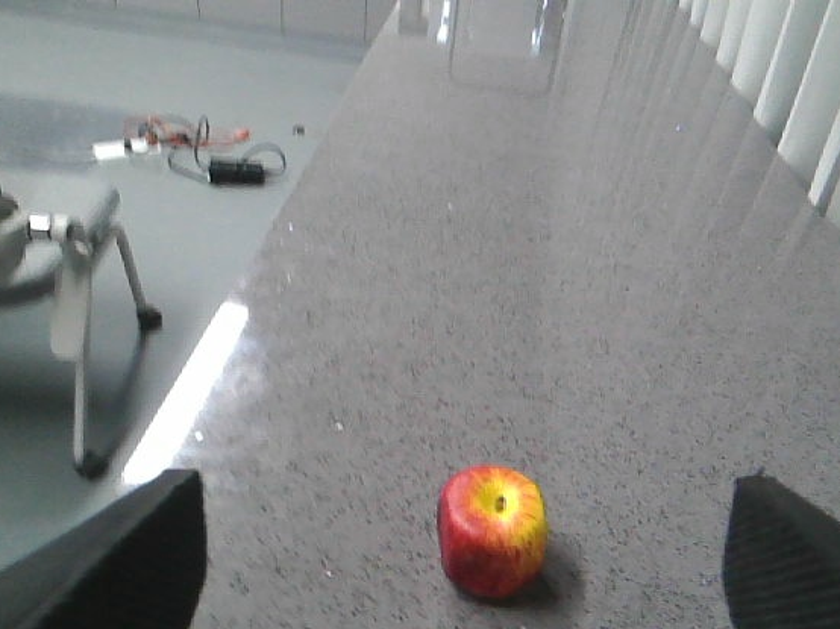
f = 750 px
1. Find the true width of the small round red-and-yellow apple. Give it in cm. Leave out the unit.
6.4
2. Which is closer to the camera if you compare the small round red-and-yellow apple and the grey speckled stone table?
small round red-and-yellow apple
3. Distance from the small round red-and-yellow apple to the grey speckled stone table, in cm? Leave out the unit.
40.0
